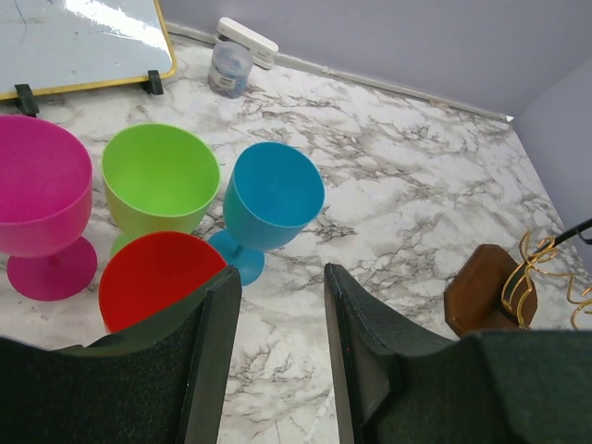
If this photo were mirrored left to right, would the red cup at [163, 265] end up on the left half?
=> no
From the camera's view, which way should the red cup at [163, 265] not be slid if it is meant to get closer to the blue cup at [274, 198] sideways: left or right?
=> left
